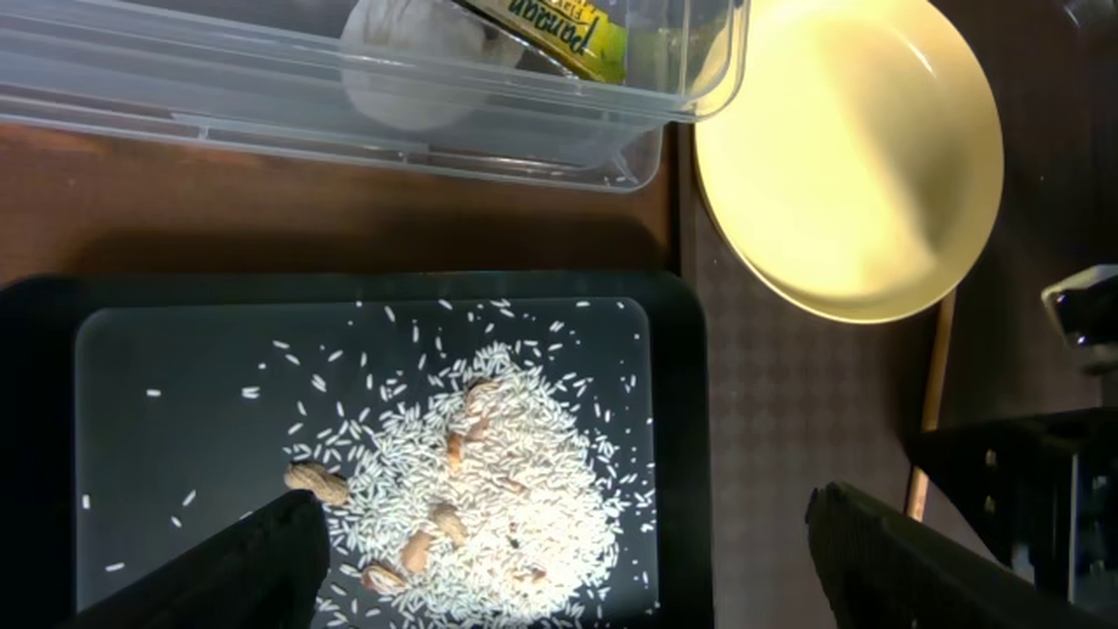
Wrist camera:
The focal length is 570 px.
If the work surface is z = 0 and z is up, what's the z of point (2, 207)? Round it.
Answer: 0 cm
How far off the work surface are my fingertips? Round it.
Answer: 17 cm
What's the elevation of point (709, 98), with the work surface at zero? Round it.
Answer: 10 cm
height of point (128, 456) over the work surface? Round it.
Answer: 0 cm
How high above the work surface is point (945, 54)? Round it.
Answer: 2 cm
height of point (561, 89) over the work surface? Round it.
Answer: 10 cm
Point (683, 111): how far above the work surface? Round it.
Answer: 10 cm
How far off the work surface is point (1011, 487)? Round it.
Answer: 7 cm
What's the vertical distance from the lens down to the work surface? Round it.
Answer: 27 cm
